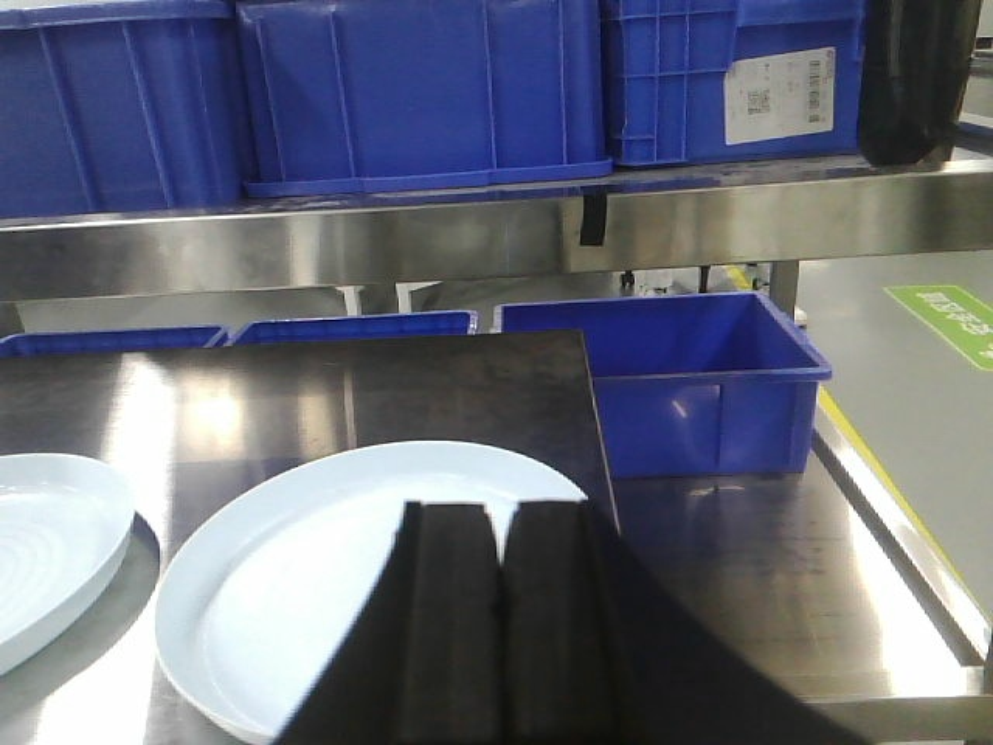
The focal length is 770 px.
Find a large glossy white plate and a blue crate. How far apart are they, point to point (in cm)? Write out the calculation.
Large glossy white plate: pixel (264, 593), depth ≈ 33.7 cm
Blue crate: pixel (705, 379), depth ≈ 108.1 cm
Difference in the image plane ≈ 40.2 cm
Depth difference = 108.1 - 33.7 = 74.4 cm
Distance = √(difference in the image plane² + depth difference²) = √(40.2² + 74.4²) = 84.6 cm
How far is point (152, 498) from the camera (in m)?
0.417
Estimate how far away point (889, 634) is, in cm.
86.2
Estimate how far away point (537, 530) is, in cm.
10.5
